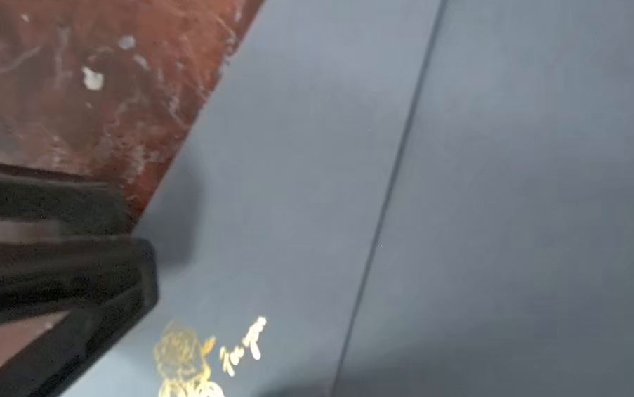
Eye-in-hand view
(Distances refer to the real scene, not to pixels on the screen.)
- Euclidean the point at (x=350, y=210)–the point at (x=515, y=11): 1.6 inches
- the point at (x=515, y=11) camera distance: 3.2 inches
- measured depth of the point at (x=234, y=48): 3.8 inches
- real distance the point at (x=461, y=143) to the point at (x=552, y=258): 0.9 inches
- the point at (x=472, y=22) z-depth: 3.3 inches
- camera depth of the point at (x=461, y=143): 3.3 inches
